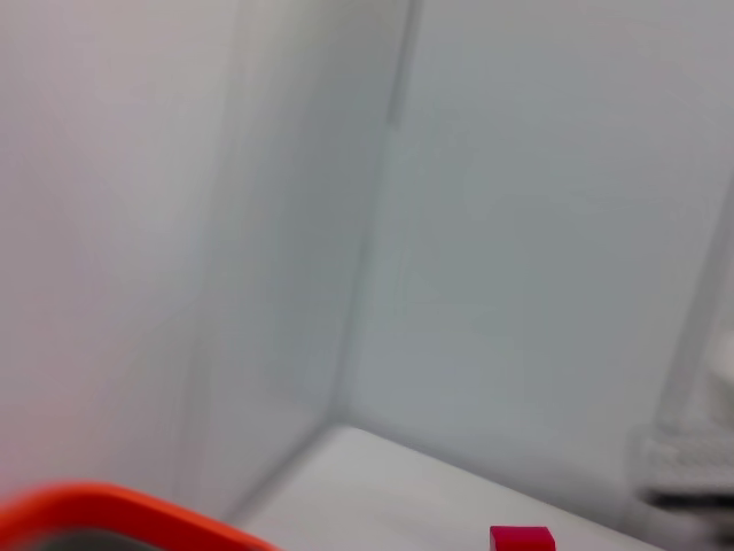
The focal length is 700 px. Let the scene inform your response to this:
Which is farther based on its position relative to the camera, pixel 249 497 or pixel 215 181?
pixel 249 497

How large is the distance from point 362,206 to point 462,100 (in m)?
0.17

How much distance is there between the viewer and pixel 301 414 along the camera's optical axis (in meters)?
0.82

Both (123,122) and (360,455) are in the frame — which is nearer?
(123,122)

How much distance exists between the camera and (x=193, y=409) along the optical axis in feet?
1.96

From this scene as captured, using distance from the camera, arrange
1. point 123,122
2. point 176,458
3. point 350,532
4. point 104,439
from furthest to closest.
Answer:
point 350,532 > point 176,458 > point 104,439 > point 123,122

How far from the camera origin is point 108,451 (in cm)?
49.8

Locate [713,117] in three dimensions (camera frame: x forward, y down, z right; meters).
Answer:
(0.715, -0.165, 0.359)

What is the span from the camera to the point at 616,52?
727 millimetres

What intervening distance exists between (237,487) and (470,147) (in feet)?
1.47

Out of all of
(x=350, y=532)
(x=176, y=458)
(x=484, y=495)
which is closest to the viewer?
(x=176, y=458)

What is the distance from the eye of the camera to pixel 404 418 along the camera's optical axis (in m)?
0.91

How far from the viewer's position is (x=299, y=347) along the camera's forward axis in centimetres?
76.6

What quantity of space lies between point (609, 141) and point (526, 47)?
0.439 feet

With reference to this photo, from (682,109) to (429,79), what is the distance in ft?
0.88

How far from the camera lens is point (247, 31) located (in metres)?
0.51

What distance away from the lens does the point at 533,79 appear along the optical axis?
0.76 m

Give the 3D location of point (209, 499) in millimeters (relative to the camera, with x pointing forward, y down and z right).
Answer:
(671, 210, -143)

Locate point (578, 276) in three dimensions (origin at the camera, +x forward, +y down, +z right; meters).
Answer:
(0.795, -0.005, 0.248)

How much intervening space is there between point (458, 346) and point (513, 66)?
333mm

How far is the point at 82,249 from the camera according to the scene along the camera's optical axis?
0.41 m

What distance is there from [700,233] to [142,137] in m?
0.58

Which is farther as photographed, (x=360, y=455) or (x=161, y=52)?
(x=360, y=455)
